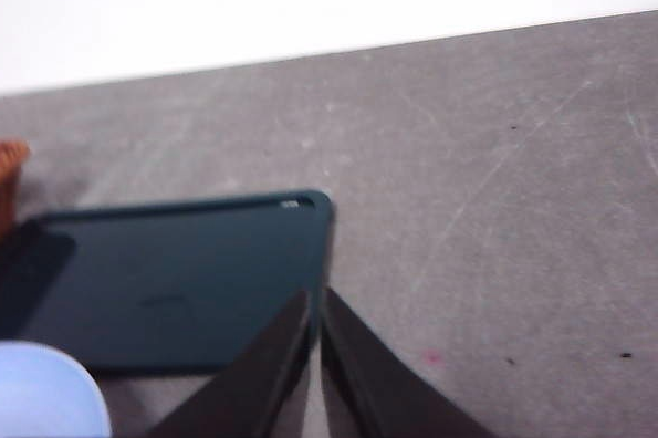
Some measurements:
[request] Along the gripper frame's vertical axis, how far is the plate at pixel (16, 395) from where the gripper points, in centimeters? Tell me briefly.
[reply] Roughly 14.0 cm down.
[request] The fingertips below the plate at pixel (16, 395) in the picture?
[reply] No.
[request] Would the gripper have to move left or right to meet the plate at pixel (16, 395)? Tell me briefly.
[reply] The answer is left.
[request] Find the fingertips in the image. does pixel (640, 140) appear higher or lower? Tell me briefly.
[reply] In the image, pixel (640, 140) appears higher than the fingertips.
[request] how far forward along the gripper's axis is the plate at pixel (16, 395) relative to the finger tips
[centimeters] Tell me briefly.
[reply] Looks like 11.4 cm.
